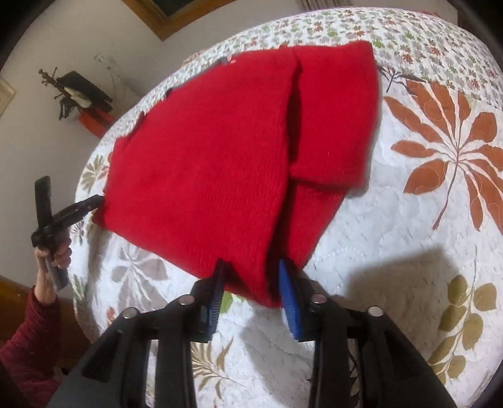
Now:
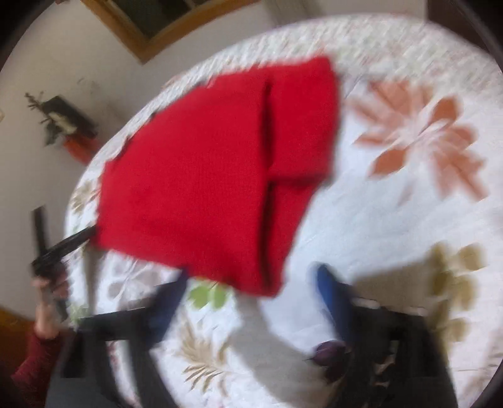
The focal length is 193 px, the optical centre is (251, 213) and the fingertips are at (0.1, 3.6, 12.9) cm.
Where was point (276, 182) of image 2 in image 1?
[297, 183]
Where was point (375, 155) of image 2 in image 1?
[410, 169]
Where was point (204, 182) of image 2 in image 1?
[217, 171]
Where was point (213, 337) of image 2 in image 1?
[213, 341]
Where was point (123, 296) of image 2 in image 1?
[126, 281]
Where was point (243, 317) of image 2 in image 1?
[244, 326]
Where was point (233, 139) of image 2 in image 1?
[252, 127]
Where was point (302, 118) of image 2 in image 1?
[334, 113]
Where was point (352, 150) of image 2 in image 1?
[386, 158]
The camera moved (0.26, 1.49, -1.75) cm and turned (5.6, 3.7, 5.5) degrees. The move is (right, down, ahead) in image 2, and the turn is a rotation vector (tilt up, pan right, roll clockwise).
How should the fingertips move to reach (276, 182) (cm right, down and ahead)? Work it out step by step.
In image 1: (297, 183)
Lens distortion: small
Without the rotation = (297, 183) rotated by (-5.6, -3.7, -5.5) degrees = (281, 199)
Parallax in y = 199 − 182 = 17 px
Pixels from centre = 199 − 213 = -14 px
Depth = (focal length × move down − pixels from centre × move ahead) / parallax = (193 × 1.49 − (-14) × (-1.75)) / 17 = (287.57 − 24.5) / 17 = 263.07 / 17 = 15.5 cm
Right of the camera = (x − centre x) × depth / focal length = (276 − 251) × 15.5 / 193 = 2.0 cm
Down from the camera = (y − centre y) × depth / focal length = (182 − 213) × 15.5 / 193 = -2.5 cm
From the fingertips = (right, down, depth) − fingertips = (2.0, -2.5, 15.5) − (0.1, 3.6, 12.9) = (1.9, -6.1, 2.6) cm
Between the fingers? no
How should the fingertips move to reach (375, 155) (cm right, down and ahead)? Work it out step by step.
In image 1: (410, 169)
Lens distortion: too large to triangulate
Depth by eye ≈ 12.6 cm
Right of the camera ≈ 9.9 cm
Down from the camera ≈ -4.7 cm
From the fingertips = (right, down, depth) − fingertips = (9.9, -4.7, 12.6) − (0.1, 3.6, 12.9) = (9.8, -8.3, -0.3) cm
Between the fingers? no
